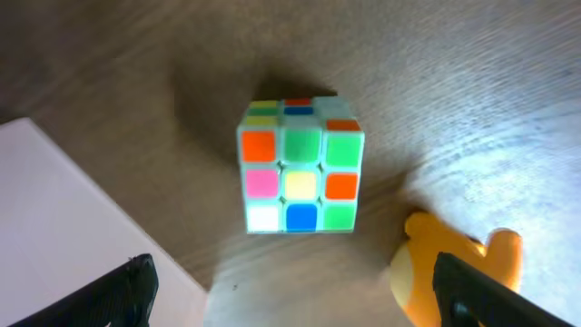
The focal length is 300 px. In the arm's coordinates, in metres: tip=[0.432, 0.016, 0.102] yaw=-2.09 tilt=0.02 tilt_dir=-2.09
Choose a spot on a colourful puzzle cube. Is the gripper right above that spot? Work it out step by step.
Colourful puzzle cube: pixel (301, 135)
Where the gripper would land: (286, 192)
Error right in the picture ≈ 0.007 m
Error up in the picture ≈ 0.028 m
Picture right, in the arm's axes = (cos(yaw), sin(yaw)) = (cos(-2.09), sin(-2.09)) = (-0.496, -0.868)
Picture up, in the arm's axes = (-sin(yaw), cos(yaw)) = (0.868, -0.496)
Move = error right × picture right + error up × picture up = 0.007 × (-0.496, -0.868) + 0.028 × (0.868, -0.496) = (0.021, -0.020) m
Target = tip + move = (0.432, 0.016) + (0.021, -0.020) = (0.453, -0.004) m
Length of the move = √(0.021² + (-0.020)²) = 0.029 m
Lined up (within 0.02 m)? 0.029 ≥ 0.02, so no
